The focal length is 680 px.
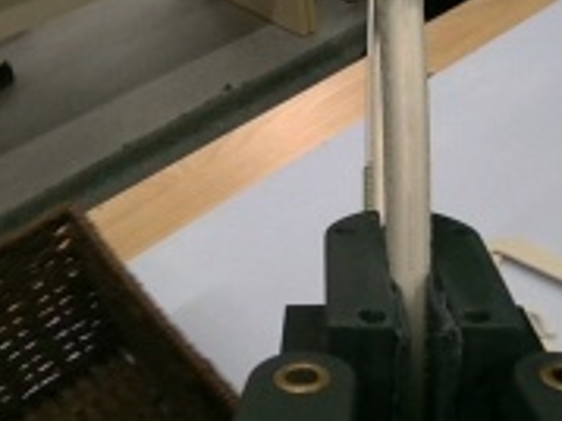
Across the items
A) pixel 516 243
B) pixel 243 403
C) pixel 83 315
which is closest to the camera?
pixel 243 403

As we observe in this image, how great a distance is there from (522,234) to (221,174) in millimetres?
256

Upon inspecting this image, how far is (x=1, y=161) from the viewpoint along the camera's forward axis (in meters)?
1.65

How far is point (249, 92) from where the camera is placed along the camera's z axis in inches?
69.33

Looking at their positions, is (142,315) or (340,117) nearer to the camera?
(142,315)

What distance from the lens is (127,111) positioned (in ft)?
5.76

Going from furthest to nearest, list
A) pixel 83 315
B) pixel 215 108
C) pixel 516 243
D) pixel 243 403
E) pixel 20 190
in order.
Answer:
pixel 215 108 → pixel 20 190 → pixel 516 243 → pixel 83 315 → pixel 243 403

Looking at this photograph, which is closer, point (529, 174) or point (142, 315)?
point (142, 315)

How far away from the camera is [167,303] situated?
472 mm

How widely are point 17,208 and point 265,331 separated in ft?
3.98

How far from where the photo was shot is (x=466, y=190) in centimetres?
52.1

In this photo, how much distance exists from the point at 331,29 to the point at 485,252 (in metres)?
1.92

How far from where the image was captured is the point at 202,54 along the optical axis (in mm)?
1925

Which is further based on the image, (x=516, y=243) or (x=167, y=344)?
(x=516, y=243)

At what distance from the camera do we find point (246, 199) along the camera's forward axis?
54.1 cm

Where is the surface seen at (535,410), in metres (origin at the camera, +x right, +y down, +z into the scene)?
(0.025, 0.020, 0.065)

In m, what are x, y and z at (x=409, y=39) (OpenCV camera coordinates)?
(0.017, -0.023, 0.091)

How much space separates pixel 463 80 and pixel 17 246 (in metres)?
0.43

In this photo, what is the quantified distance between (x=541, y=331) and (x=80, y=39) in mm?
1897

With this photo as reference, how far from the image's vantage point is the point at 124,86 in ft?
6.06

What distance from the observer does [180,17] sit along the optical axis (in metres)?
2.09

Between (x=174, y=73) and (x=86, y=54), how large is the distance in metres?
0.30

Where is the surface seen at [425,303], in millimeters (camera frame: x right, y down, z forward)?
(19, 12, 89)
